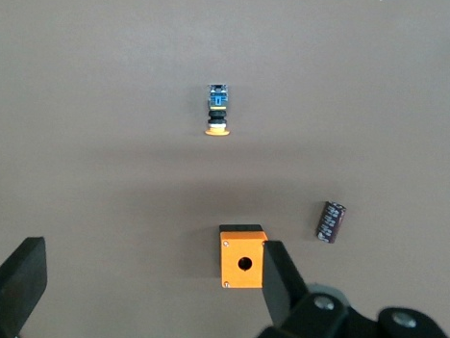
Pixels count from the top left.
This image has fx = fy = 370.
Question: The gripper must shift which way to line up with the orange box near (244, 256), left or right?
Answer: right

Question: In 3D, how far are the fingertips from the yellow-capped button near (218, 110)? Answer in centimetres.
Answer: 43.1 cm

